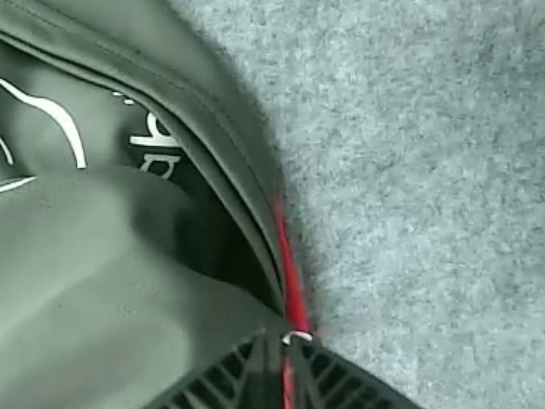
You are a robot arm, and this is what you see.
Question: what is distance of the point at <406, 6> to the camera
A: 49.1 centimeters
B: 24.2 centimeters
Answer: B

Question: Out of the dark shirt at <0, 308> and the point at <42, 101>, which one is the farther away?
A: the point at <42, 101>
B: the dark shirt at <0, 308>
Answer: A

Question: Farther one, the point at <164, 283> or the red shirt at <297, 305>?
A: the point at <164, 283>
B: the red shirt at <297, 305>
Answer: B

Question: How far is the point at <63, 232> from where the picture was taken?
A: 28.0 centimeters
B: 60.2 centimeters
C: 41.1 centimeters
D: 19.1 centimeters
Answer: D

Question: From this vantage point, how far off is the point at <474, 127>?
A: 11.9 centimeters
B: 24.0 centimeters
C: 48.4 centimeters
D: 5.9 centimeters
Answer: B

